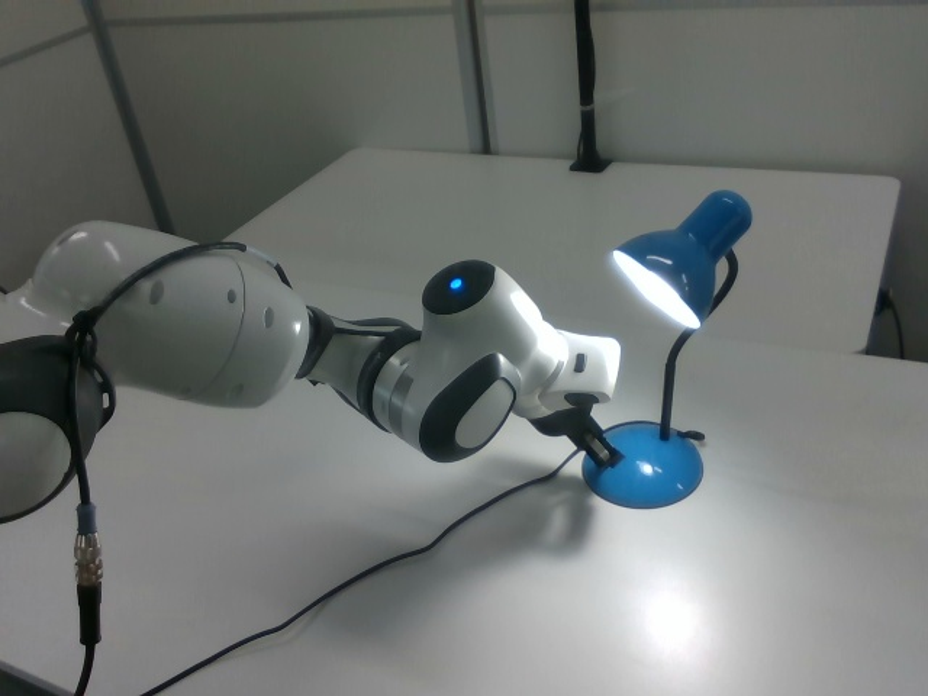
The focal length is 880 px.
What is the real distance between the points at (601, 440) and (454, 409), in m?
0.273
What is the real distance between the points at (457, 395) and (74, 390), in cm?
33.8
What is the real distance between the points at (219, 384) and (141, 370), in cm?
5.3
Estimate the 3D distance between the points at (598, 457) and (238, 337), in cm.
46.1
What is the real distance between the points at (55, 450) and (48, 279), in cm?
11.8
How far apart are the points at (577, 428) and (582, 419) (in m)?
0.011
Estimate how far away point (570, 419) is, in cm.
89.7
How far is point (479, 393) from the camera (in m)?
0.764
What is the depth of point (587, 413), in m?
0.909
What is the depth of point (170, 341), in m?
0.565
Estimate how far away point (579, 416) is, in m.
0.901
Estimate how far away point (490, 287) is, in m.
0.761
